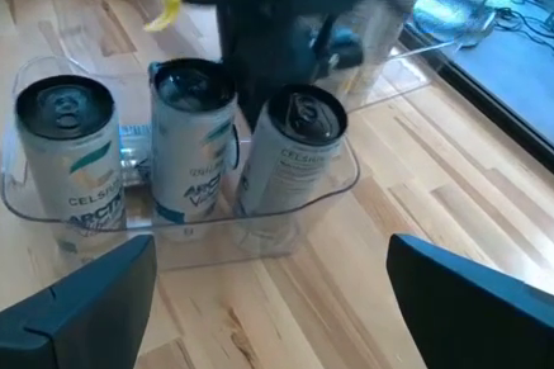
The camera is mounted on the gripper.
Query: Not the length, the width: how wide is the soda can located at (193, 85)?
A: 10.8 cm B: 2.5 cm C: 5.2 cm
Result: C
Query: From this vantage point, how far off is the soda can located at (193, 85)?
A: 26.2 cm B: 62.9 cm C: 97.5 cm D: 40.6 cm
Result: A
